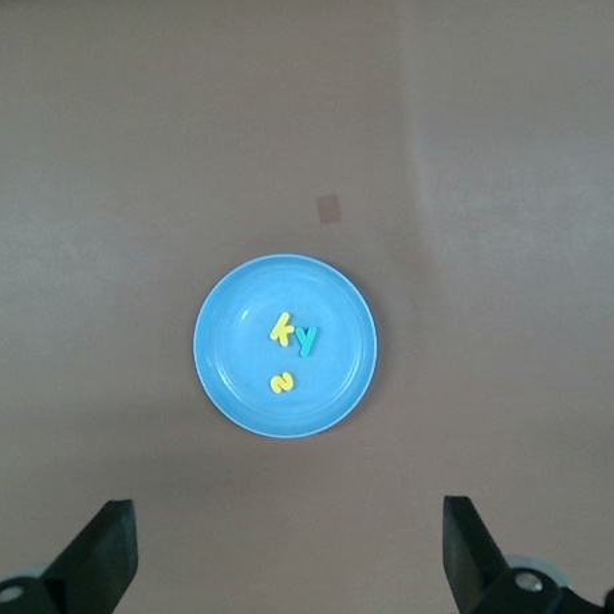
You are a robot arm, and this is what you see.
Does the end effector need a leftward or rightward shift to align with the blue plate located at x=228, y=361? Tell me briefly.
Left, judging by the image.
How far ahead of the fingertips, in the direction they point, is the blue plate? Tell me briefly.
Estimated 412 millimeters.
